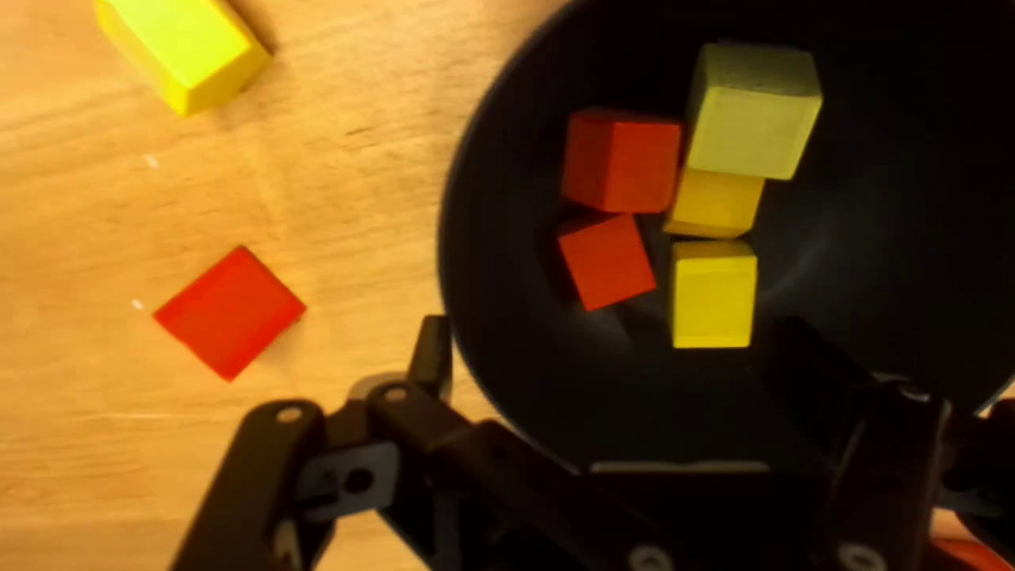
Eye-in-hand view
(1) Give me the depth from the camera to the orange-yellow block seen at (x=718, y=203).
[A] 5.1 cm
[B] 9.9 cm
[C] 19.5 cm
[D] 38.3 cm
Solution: [C] 19.5 cm
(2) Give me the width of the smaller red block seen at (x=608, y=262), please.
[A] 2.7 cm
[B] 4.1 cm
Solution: [A] 2.7 cm
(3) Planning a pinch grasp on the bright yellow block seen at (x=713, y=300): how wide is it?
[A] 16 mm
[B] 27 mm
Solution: [B] 27 mm
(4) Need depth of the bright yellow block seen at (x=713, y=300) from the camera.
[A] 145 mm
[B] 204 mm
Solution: [B] 204 mm
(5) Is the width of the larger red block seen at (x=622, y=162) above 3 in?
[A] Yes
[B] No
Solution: [B] No
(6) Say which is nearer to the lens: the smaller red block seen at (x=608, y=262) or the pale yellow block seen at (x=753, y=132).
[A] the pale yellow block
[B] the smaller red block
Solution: [A] the pale yellow block
